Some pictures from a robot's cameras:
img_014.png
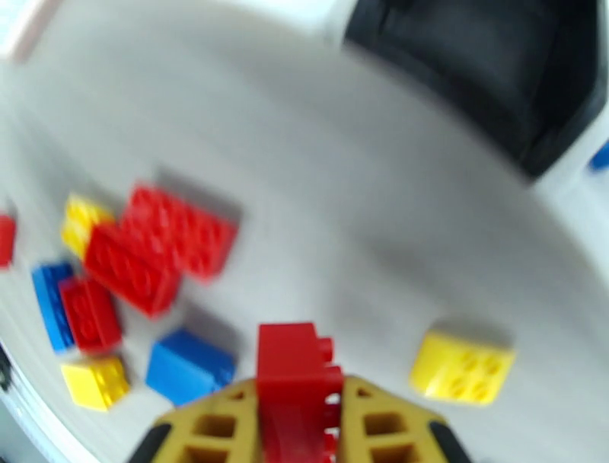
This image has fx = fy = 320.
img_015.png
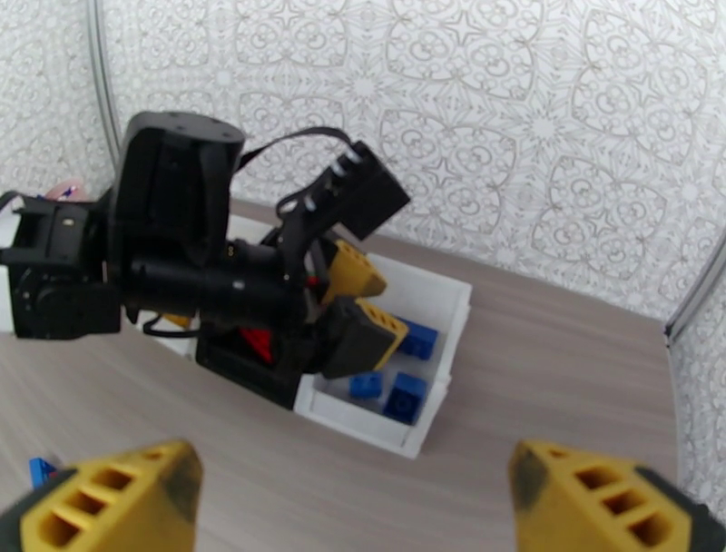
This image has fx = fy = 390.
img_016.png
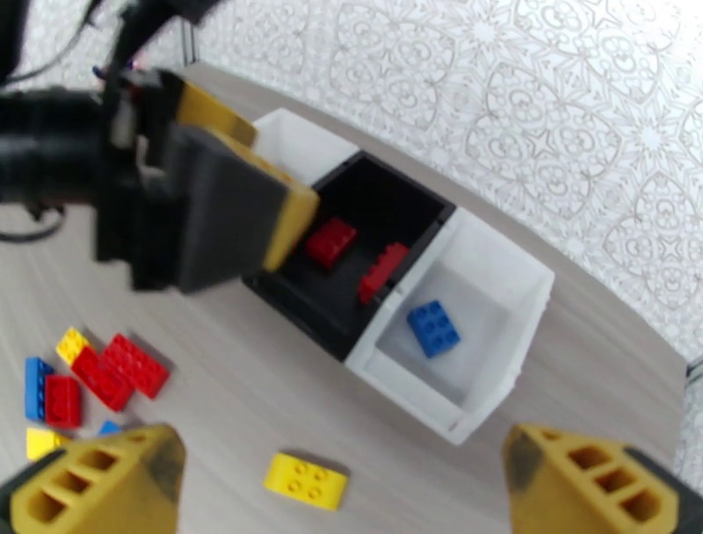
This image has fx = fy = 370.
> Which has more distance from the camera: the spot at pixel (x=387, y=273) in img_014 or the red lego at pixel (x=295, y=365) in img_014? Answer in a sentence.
Of the red lego at pixel (x=295, y=365) in img_014 and the spot at pixel (x=387, y=273) in img_014, the more remote from the camera is the spot at pixel (x=387, y=273) in img_014.
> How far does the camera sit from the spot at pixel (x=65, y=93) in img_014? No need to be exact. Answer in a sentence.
From the lens, the spot at pixel (x=65, y=93) in img_014 is about 191mm away.
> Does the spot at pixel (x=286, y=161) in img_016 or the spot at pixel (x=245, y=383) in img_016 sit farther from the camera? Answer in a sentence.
Checking the spot at pixel (x=286, y=161) in img_016 against the spot at pixel (x=245, y=383) in img_016, the farther from the camera turns out to be the spot at pixel (x=286, y=161) in img_016.
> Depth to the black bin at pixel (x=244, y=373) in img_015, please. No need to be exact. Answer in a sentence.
The camera is separated from the black bin at pixel (x=244, y=373) in img_015 by 349mm.
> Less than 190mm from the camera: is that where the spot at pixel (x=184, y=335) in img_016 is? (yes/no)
no
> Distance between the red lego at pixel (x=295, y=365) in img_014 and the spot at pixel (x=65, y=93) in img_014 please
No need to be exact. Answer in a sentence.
The segment joining the red lego at pixel (x=295, y=365) in img_014 and the spot at pixel (x=65, y=93) in img_014 has a length of 279mm.
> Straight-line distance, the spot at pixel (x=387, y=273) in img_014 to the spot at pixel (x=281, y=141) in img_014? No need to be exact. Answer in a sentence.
The Euclidean distance from the spot at pixel (x=387, y=273) in img_014 to the spot at pixel (x=281, y=141) in img_014 measures 90mm.
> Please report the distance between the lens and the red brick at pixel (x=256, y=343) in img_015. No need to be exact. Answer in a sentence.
The range from the camera to the red brick at pixel (x=256, y=343) in img_015 is 396mm.
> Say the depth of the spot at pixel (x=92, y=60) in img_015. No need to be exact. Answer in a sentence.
Judging by eye, the spot at pixel (x=92, y=60) in img_015 is 540mm from the camera.
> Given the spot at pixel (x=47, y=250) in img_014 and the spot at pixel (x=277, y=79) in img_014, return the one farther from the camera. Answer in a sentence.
Between the spot at pixel (x=47, y=250) in img_014 and the spot at pixel (x=277, y=79) in img_014, the one lying at greater depth is the spot at pixel (x=47, y=250) in img_014.
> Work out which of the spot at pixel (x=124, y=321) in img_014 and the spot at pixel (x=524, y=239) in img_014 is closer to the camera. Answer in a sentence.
Measured from the camera, the closer of the spot at pixel (x=124, y=321) in img_014 and the spot at pixel (x=524, y=239) in img_014 is the spot at pixel (x=524, y=239) in img_014.
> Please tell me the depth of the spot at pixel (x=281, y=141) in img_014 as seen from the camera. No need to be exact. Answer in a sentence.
Seen from the camera, the spot at pixel (x=281, y=141) in img_014 lies at a depth of 168mm.
